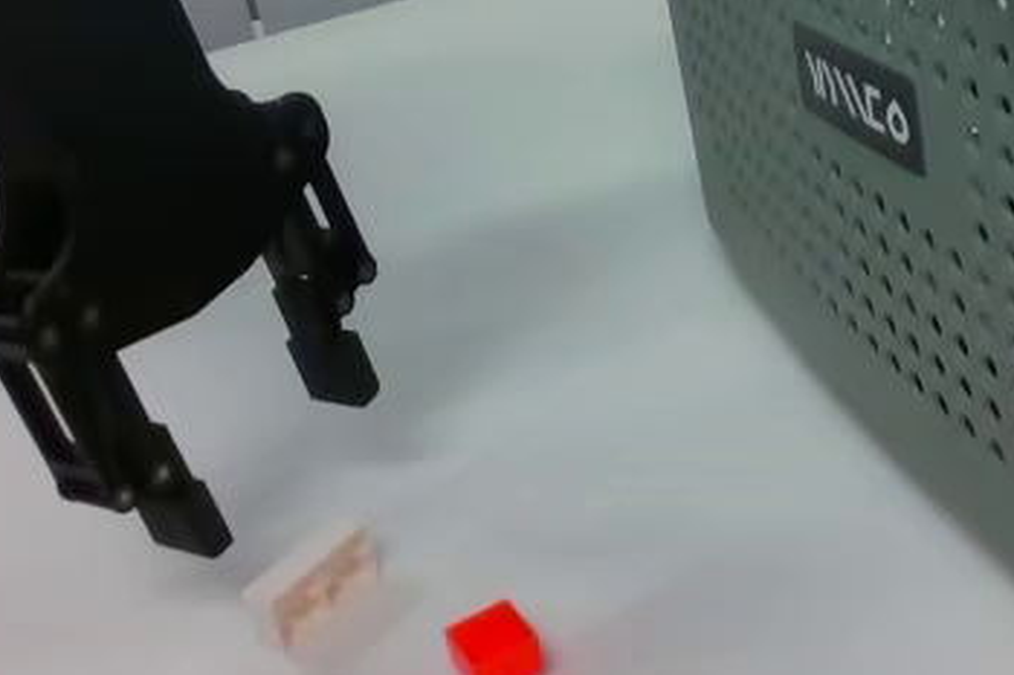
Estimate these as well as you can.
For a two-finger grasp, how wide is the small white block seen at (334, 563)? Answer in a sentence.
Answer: Side to side, the width of the small white block seen at (334, 563) is about 0.7 inches.
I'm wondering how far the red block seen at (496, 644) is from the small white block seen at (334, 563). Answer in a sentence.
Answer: A straight line from the small white block seen at (334, 563) to the red block seen at (496, 644) would be 2.3 inches long.
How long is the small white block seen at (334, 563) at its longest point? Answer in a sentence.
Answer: The maximum extent of the small white block seen at (334, 563) is roughly 1.4 inches.
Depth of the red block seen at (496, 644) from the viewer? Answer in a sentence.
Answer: In this image, the depth of the red block seen at (496, 644) is roughly 15.0 inches.
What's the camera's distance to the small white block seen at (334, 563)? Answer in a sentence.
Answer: From where the picture was taken, the small white block seen at (334, 563) is about 16.6 inches away.
